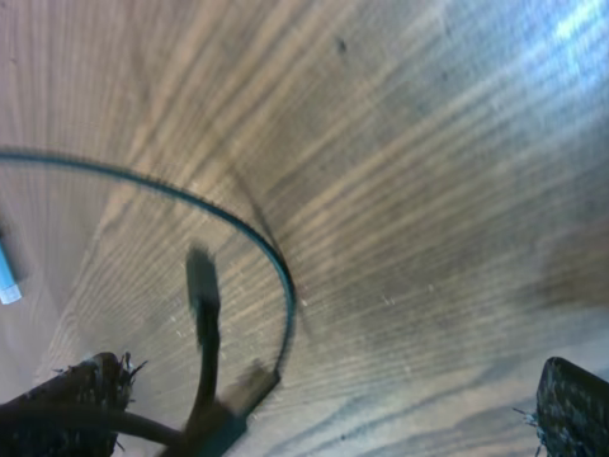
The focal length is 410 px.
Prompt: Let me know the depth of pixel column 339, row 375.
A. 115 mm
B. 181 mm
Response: B.

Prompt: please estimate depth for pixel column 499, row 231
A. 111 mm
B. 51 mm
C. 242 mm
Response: A.

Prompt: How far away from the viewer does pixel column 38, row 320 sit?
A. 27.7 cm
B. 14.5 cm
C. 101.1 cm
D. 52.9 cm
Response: D.

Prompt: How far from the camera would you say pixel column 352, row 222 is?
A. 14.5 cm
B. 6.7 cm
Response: A.

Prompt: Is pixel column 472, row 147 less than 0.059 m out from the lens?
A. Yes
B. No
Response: B.

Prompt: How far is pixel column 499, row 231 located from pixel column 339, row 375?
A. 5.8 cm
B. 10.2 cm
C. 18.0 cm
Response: B.

